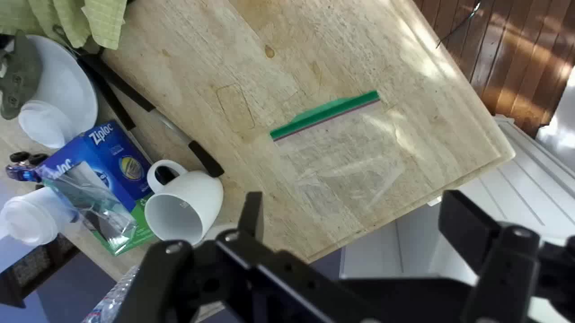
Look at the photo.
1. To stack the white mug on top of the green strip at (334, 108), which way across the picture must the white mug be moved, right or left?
Right
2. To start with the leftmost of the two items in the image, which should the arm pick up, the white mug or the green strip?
The white mug
